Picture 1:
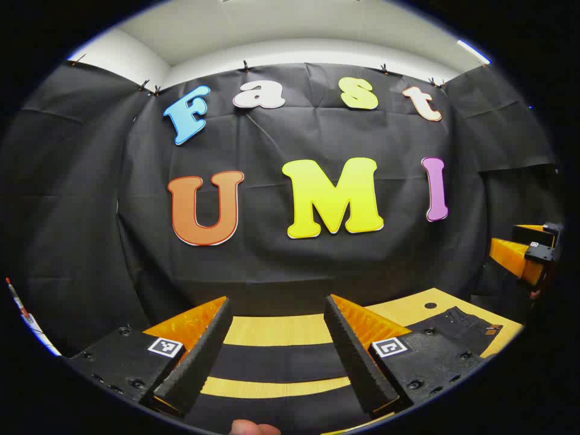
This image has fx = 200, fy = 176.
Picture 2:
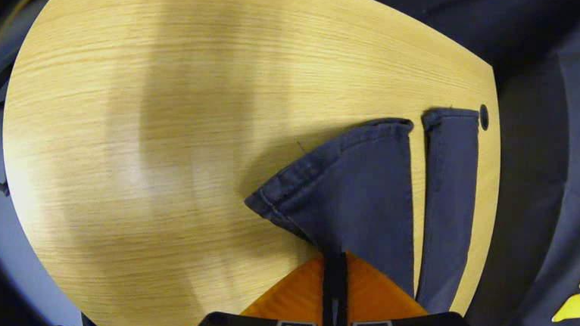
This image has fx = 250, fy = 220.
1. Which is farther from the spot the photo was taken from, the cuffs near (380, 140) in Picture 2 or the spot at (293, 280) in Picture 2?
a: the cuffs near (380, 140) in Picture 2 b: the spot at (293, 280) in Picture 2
a
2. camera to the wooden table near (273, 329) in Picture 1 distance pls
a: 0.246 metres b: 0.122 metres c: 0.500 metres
c
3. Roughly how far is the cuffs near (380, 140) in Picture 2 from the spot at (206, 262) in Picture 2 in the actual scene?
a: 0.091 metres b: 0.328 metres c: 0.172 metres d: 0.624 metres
c
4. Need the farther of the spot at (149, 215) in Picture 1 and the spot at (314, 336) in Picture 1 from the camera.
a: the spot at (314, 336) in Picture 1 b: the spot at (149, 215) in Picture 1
b
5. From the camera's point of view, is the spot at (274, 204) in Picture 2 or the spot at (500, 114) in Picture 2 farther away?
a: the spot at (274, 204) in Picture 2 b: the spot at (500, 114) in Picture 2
b
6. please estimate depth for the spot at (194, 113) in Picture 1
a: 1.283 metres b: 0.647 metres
b
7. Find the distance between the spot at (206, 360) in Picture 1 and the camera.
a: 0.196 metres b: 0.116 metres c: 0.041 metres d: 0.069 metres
d
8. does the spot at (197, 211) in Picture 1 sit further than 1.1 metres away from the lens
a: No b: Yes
a
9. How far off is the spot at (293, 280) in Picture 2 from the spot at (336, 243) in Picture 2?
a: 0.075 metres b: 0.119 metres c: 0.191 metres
a
